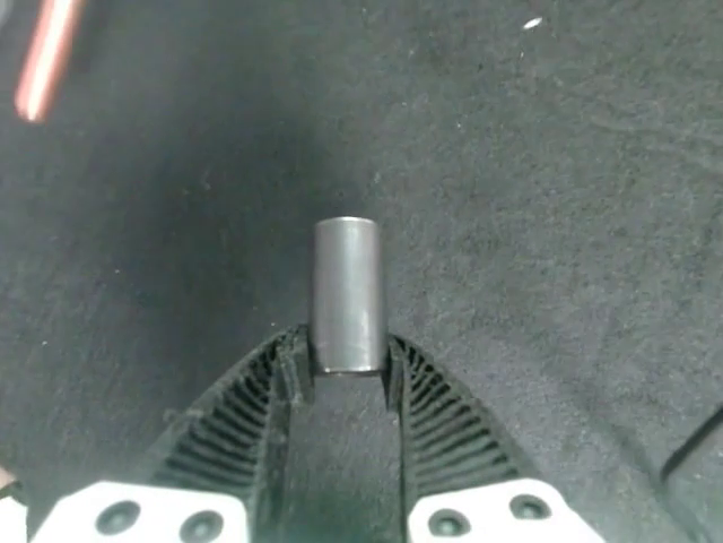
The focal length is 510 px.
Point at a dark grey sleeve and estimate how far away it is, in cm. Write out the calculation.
Location: (343, 290)
Endpoints: (348, 216), (348, 373)
Apparent size = 373 - 216 = 157 px
True size ~ 3.9 cm
Depth = focal length * true size / apparent size = 510 * 3.9 / 157 = 12.7 cm
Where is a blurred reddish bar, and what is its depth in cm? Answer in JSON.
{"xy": [45, 61], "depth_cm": 19.8}
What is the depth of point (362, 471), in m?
0.178
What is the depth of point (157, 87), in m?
0.193
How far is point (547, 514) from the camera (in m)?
0.076
